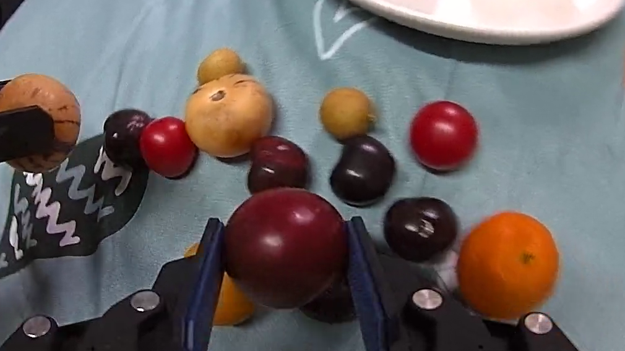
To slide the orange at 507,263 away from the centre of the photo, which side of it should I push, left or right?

left

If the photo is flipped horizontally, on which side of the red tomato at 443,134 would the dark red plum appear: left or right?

right

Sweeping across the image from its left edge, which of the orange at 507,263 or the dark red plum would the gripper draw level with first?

the dark red plum

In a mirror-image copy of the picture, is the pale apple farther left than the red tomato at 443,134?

no

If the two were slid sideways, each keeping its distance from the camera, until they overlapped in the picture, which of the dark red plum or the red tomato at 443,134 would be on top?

the dark red plum

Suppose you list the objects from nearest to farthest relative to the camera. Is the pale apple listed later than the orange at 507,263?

yes

